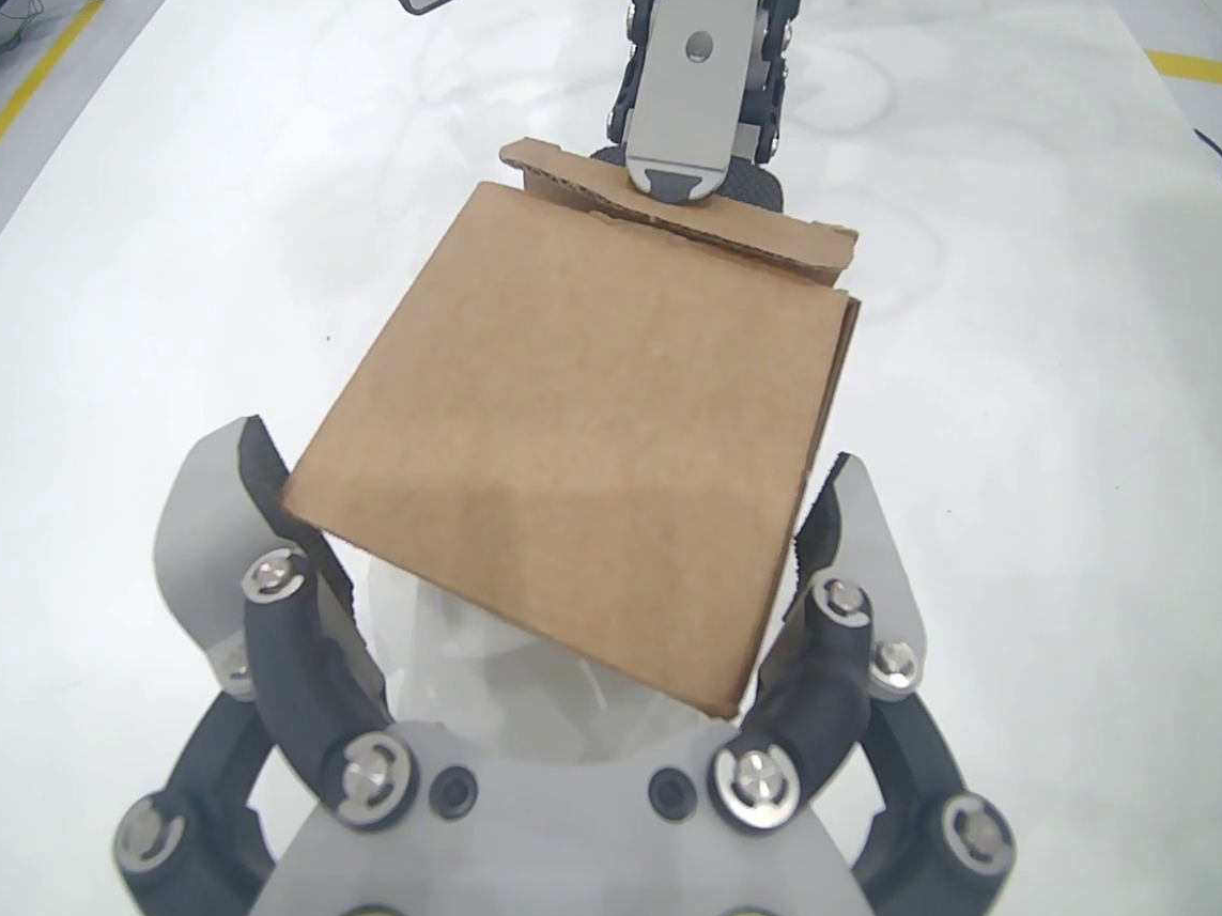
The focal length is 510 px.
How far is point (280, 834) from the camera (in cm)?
13.5
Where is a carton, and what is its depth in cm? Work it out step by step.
Location: (582, 438)
Edges: (405, 294), (806, 485)
Size in the image = sqrt((806 - 405)^2 + (485 - 294)^2) = 444 px
Real size: about 8.8 cm
Depth = focal length * real size / size in the image = 510 * 8.8 / 444 = 10.1 cm
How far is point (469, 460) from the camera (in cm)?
9.4
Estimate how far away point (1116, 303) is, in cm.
19.1
